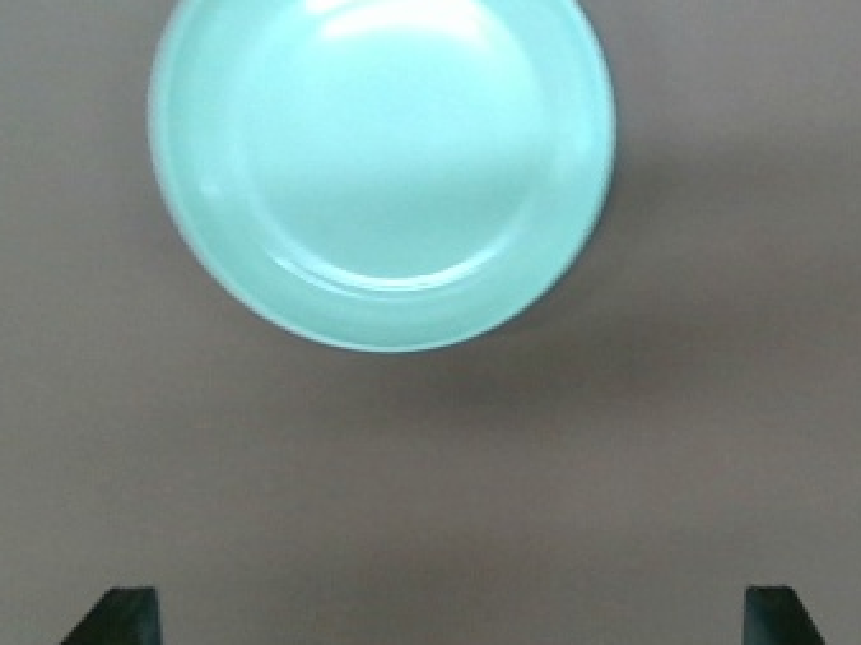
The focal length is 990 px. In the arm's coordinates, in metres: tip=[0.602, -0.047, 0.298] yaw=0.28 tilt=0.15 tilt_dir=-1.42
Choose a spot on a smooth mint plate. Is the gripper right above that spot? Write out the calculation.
Smooth mint plate: at (383, 121)
Spot straight below the gripper: (506, 220)
Offset right in the picture ≈ -0.054 m
Offset up in the picture ≈ 0.047 m
Picture right, in the arm's axes = (cos(yaw), sin(yaw)) = (cos(0.28), sin(0.28)) = (0.961, 0.276)
Picture up, in the arm's axes = (-sin(yaw), cos(yaw)) = (-0.276, 0.961)
Move = offset right × picture right + offset up × picture up = -0.054 × (0.961, 0.276) + 0.047 × (-0.276, 0.961) = (-0.065, 0.030) m
New position = tip + move = (0.602, -0.047) + (-0.065, 0.030) = (0.537, -0.017) m
Length of the move = √((-0.065)² + 0.030²) = 0.072 m
Lined up (within 0.02 m)? 0.072 ≥ 0.02, so no
